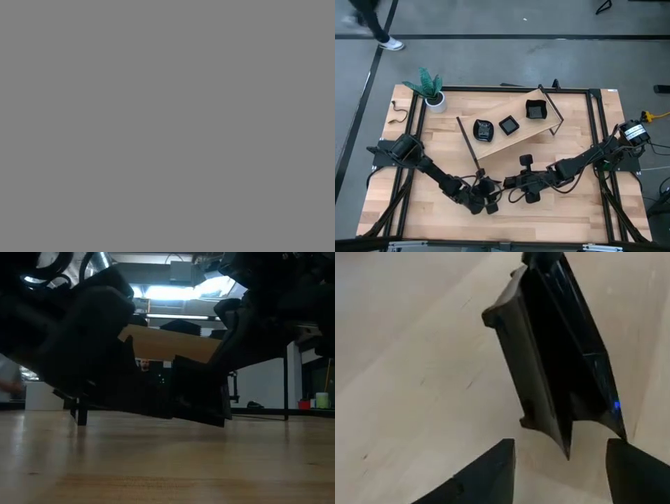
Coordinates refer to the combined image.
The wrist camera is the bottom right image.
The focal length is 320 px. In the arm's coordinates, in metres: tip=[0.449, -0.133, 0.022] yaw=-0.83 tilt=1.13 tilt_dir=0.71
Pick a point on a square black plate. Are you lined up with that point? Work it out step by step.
Square black plate: at (557, 365)
Spot straight below the gripper: (543, 486)
Gap right in the picture ≈ 0.001 m
Gap up in the picture ≈ 0.017 m
Picture right, in the arm's axes = (cos(yaw), sin(yaw)) = (cos(-0.83), sin(-0.83)) = (0.675, -0.738)
Picture up, in the arm's axes = (-sin(yaw), cos(yaw)) = (0.738, 0.675)
Move = gap right × picture right + gap up × picture up = 0.001 × (0.675, -0.738) + 0.017 × (0.738, 0.675) = (0.013, 0.011) m
Goal = tip + move = (0.449, -0.133) + (0.013, 0.011) = (0.462, -0.122) m
Length of the move = √(0.013² + 0.011²) = 0.017 m
Lined up (within 0.02 m)? 0.017 < 0.02, so yes
